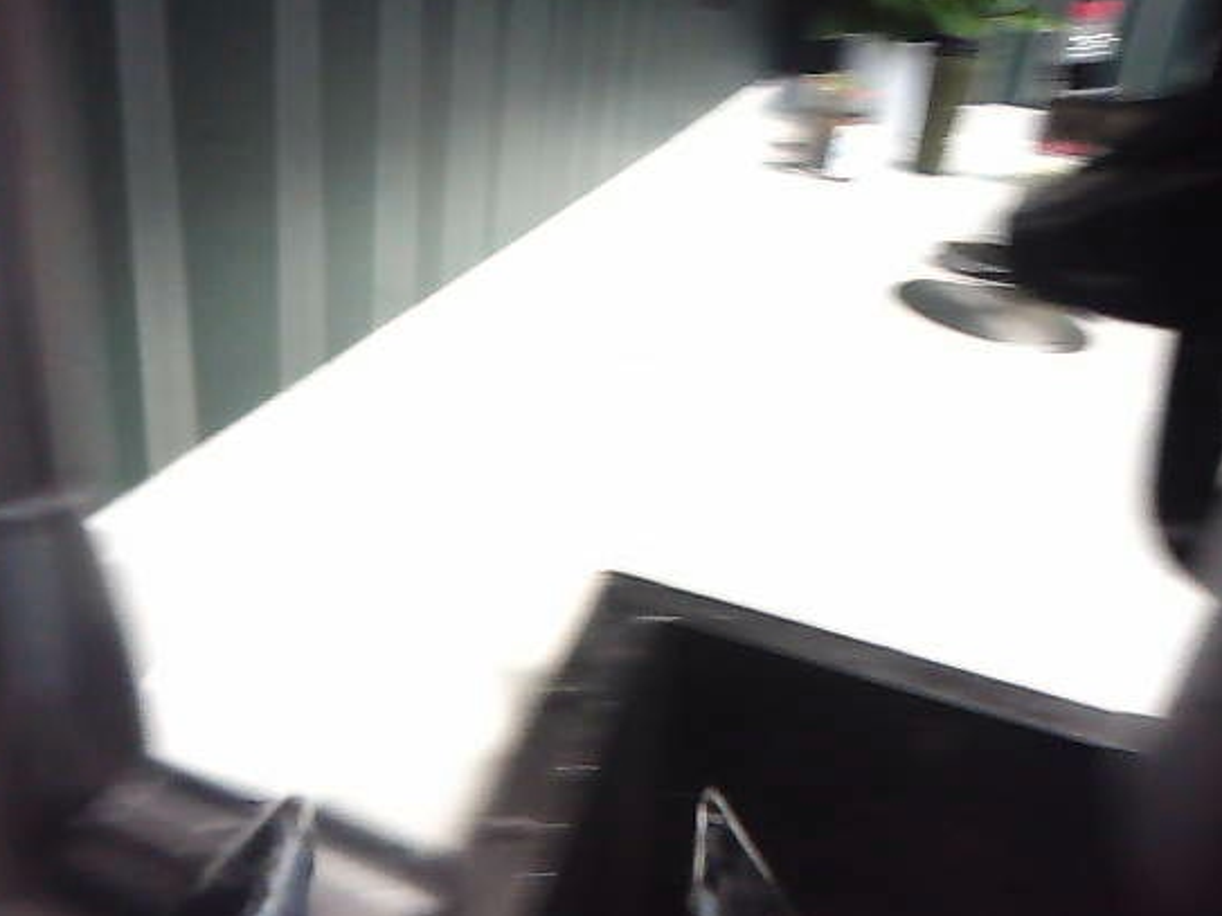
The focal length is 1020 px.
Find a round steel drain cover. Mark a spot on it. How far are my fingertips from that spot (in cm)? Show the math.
Where the fingertips would meet: pixel (502, 837), depth ≈ 9.5 cm
Round steel drain cover: pixel (1000, 313), depth ≈ 82.1 cm
Forward = object depth − fingertip depth = 82.1 − 9.5 = 72.6 cm
Right of the fingertips ≈ 32.8 cm
Down from the fingertips ≈ -12.9 cm
Total distance = √(forward² + right² + down²) = √(72.6² + 32.8² + (-12.9)²) = 80.7 cm
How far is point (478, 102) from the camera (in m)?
0.483
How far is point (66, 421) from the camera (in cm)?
14.3
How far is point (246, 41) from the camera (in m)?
0.306
